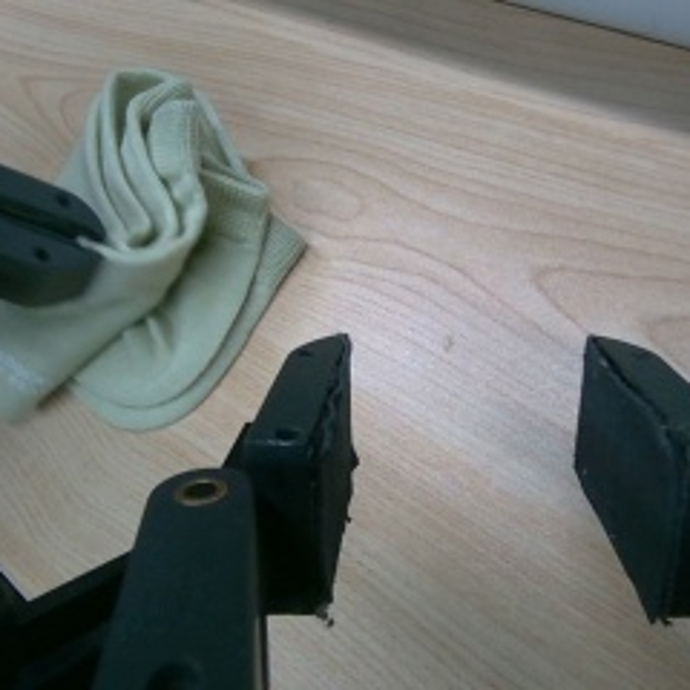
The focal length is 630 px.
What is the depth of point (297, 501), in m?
0.072
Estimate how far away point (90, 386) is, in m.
0.175
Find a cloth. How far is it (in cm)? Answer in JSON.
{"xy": [142, 340], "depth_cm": 17.4}
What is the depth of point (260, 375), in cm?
16.3
